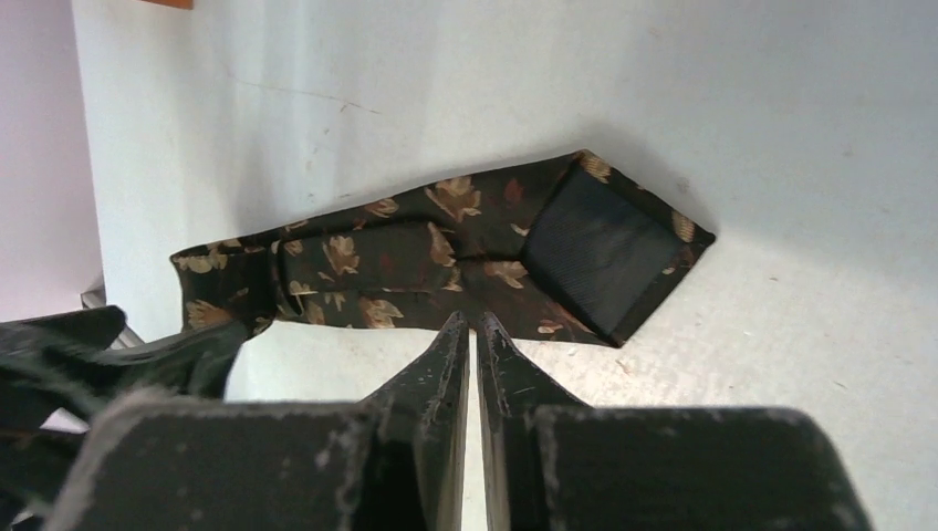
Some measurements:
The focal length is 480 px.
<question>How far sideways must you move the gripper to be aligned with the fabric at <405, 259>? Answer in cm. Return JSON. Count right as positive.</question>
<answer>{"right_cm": -3.3}</answer>
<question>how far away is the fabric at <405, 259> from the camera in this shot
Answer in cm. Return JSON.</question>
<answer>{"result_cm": 23.9}</answer>
